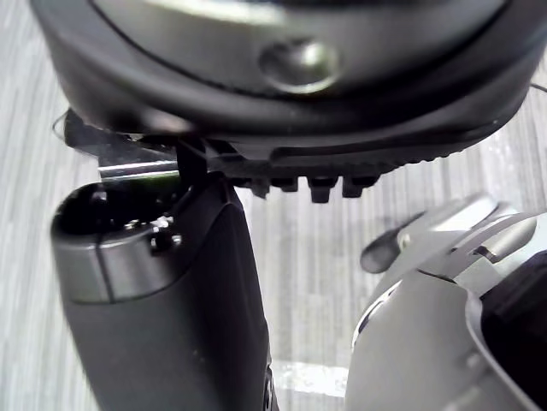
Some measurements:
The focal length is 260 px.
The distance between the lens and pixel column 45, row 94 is 810 mm.
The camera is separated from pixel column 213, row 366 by 56 mm.
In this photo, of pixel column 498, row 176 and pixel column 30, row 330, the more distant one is pixel column 30, row 330.
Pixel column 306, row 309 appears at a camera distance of 608 mm.
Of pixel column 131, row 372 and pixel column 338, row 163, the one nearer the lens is pixel column 131, row 372.
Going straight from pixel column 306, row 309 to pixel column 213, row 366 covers 593 mm.
